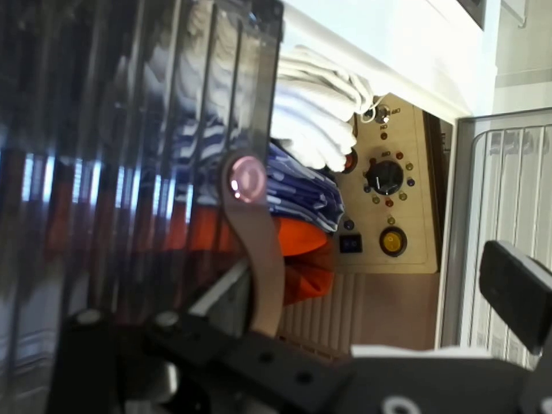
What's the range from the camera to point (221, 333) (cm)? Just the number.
10.4
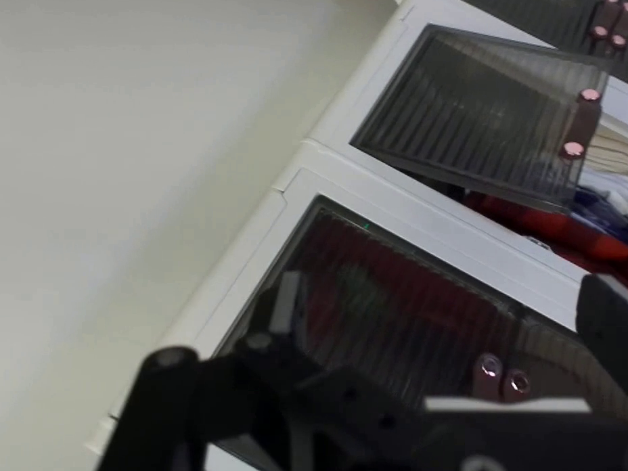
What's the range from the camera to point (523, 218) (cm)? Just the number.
56.1
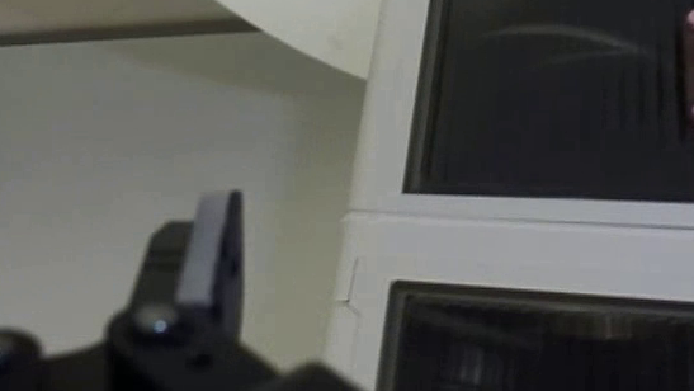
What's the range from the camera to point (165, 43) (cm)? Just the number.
119.4
